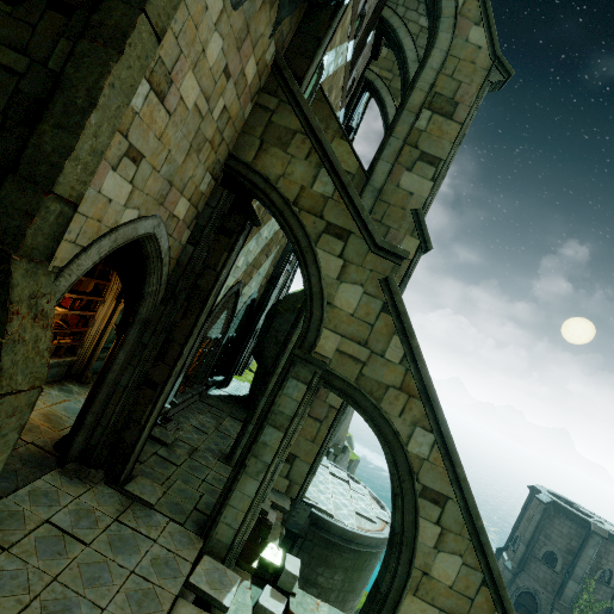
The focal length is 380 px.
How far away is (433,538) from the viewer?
8.03 metres

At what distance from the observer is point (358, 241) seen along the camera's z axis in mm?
8381

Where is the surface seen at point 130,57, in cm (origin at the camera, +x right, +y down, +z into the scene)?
(-218, -307, 463)

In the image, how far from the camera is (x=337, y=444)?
71.1ft

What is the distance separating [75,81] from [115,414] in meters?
6.55

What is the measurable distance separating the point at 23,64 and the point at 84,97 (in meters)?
1.02

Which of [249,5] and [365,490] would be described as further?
[365,490]

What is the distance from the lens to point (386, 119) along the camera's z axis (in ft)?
71.1

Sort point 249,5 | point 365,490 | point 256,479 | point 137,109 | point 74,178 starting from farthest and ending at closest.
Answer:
point 365,490
point 256,479
point 249,5
point 137,109
point 74,178

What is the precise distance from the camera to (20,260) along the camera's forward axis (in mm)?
4345

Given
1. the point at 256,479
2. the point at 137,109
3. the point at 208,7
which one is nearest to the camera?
the point at 137,109

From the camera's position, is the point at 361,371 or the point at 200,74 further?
the point at 361,371

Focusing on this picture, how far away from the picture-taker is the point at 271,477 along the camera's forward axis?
26.9ft

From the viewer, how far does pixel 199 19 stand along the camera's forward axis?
5.46 m

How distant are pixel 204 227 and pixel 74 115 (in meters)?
4.12

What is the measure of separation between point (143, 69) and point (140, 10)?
0.62m

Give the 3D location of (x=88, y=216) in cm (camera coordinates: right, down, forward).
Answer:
(-299, -124, 509)

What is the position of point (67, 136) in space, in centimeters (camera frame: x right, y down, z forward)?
(-285, -202, 441)

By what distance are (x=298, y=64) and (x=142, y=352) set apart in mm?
7498

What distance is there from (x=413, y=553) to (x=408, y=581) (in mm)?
558

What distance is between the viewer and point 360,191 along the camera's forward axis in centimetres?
1269

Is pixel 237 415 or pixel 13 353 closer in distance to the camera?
pixel 13 353

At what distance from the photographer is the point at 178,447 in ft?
38.4
